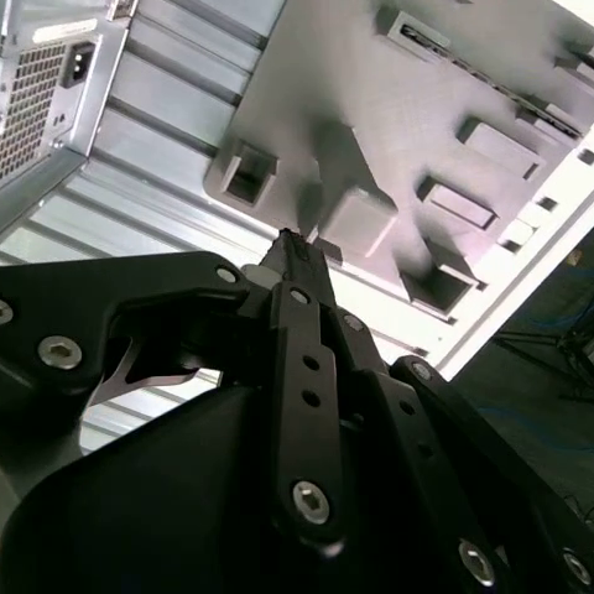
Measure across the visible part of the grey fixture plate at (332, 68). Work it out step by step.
Physical size ≈ 21.4 cm
Edges: (269, 44), (545, 179)
Size in the image = √((545 − 269)² + (179 − 44)²) = 307 px
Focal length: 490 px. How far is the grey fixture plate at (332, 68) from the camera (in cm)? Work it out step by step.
Distance from the camera = focal length × physical size ÷ size in the image = 490 × 21.4 ÷ 307 = 34.2 cm
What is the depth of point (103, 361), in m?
0.079
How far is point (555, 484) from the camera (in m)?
1.763
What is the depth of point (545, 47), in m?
0.304
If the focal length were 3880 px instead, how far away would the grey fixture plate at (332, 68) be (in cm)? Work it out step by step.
Distance from the camera = focal length × physical size ÷ size in the image = 3880 × 21.4 ÷ 307 = 270.5 cm
